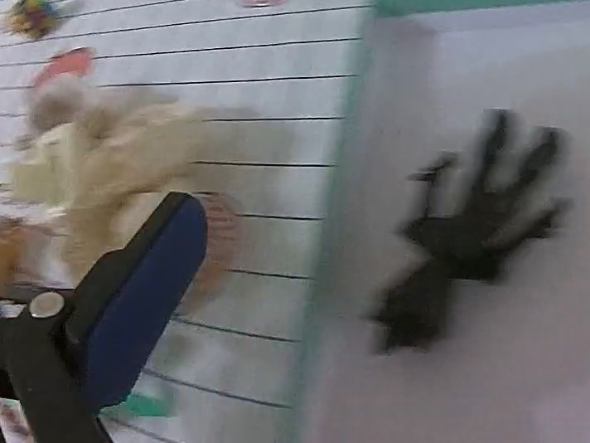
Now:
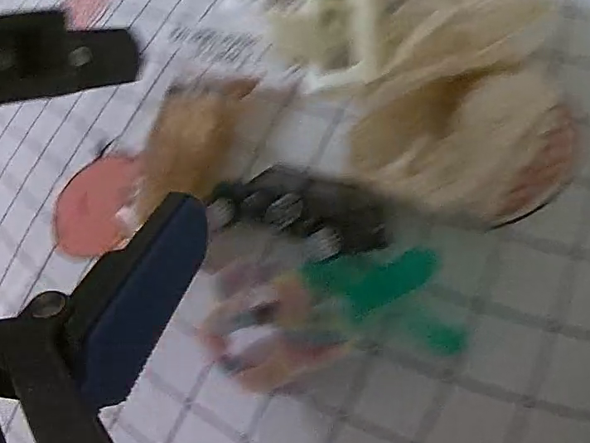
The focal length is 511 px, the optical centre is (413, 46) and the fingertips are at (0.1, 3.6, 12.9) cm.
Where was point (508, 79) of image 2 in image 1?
[153, 192]
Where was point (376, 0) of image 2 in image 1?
[78, 142]
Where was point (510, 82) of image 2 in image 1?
[153, 195]
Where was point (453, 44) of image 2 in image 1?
[112, 171]
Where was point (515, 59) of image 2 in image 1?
[162, 174]
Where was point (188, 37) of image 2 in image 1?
out of view
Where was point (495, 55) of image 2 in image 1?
[144, 174]
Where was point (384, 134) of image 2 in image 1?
[84, 249]
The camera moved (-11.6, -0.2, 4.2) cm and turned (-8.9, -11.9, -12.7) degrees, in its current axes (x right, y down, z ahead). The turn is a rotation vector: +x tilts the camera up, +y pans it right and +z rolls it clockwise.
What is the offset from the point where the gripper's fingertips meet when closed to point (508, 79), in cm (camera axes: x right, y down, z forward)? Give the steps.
Match in image 1: (153, 192)
Lens distortion: too large to triangulate
Depth ≈ 18.2 cm
Right of the camera = (x - centre x) · depth / focal length = (508 - 413) · 18.2 / 511 = 3.4 cm
Down from the camera = (y - centre y) · depth / focal length = (79 - 46) · 18.2 / 511 = 1.2 cm
Offset = (right, down, depth) - fingertips = (3.4, 1.2, 18.2) - (0.1, 3.6, 12.9) = (3.3, -2.4, 5.3) cm
Between the fingers? no
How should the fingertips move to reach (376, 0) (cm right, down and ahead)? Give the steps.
Match in image 1: (78, 142)
Lens distortion: too large to triangulate
Depth ≈ 21.9 cm
Right of the camera = (x - centre x) · depth / focal length = (376 - 413) · 21.9 / 511 = -1.6 cm
Down from the camera = (y - centre y) · depth / focal length = (0 - 46) · 21.9 / 511 = -2.0 cm
Offset = (right, down, depth) - fingertips = (-1.6, -2.0, 21.9) - (0.1, 3.6, 12.9) = (-1.7, -5.6, 9.0) cm
Between the fingers? no
